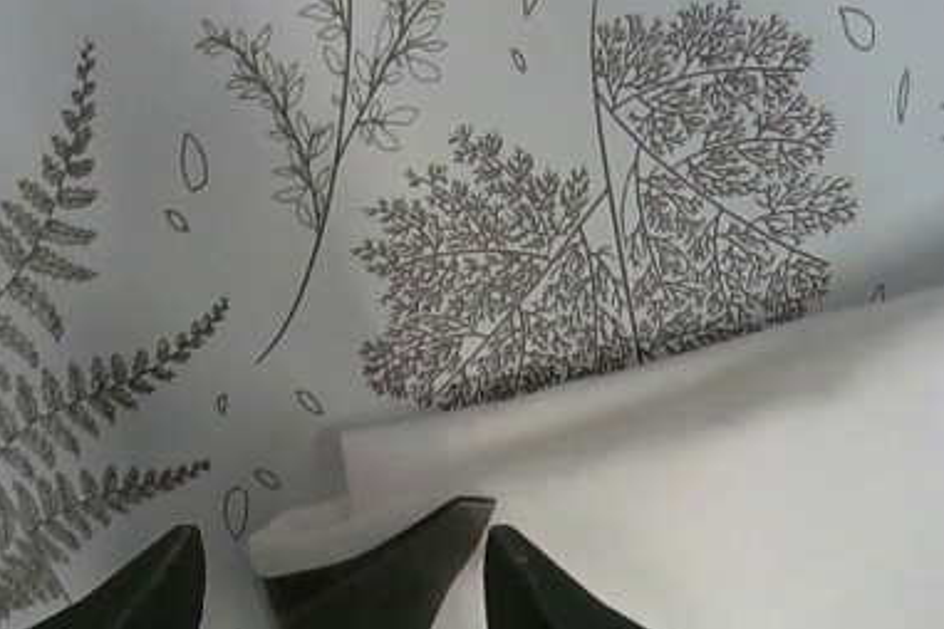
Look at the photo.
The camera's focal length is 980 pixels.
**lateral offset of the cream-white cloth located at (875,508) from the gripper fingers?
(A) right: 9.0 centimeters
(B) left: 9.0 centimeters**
A

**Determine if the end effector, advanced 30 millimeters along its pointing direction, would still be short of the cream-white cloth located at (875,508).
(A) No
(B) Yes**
A

